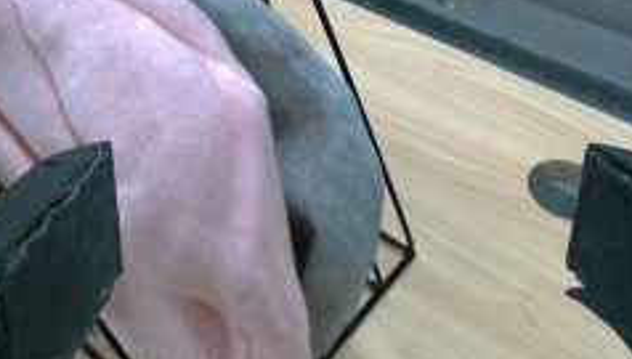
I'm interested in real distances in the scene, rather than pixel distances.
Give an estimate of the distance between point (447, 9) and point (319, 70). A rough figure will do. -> 140 cm
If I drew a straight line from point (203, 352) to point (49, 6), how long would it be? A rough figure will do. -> 14 cm
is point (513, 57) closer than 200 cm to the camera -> yes
